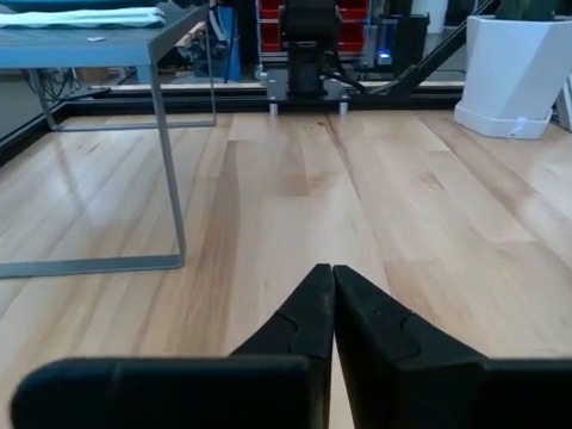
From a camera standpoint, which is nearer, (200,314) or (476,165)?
(200,314)

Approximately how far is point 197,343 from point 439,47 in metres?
0.546

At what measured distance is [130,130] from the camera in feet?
1.741

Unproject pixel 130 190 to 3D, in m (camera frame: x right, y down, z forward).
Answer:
(-0.154, -0.024, 0.387)

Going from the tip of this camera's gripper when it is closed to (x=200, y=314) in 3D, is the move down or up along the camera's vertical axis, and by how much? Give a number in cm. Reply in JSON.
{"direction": "down", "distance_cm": 4.3}

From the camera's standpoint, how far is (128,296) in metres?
0.260

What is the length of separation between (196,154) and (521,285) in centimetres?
35.7

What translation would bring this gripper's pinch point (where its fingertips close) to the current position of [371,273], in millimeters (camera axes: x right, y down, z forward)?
(48, 22, 167)

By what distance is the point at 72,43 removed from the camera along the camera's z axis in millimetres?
209

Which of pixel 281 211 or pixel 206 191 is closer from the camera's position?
pixel 281 211

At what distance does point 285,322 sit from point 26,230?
1.109 ft

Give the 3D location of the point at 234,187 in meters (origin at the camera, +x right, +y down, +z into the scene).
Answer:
(-0.052, -0.027, 0.390)

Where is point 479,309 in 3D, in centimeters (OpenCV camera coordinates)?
(12.5, 6.1, 24.4)

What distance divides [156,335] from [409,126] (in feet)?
1.454

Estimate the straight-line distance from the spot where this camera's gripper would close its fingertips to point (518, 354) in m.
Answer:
0.170

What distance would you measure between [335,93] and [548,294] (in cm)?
42.8

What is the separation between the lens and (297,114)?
58.1cm

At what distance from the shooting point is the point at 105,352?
0.221 meters

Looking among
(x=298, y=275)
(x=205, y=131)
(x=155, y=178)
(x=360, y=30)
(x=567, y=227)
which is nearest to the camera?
(x=298, y=275)

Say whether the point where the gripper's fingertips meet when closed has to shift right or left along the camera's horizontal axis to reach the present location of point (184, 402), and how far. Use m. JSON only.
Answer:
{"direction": "left", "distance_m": 0.023}

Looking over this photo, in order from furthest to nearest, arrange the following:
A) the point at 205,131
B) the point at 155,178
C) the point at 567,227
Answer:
the point at 205,131
the point at 155,178
the point at 567,227

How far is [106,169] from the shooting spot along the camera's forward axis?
0.428m

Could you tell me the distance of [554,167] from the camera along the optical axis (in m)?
0.427

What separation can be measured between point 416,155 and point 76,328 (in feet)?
1.257

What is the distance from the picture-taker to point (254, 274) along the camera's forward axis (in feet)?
0.908

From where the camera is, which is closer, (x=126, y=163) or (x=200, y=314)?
(x=200, y=314)

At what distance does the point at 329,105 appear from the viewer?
0.588 meters
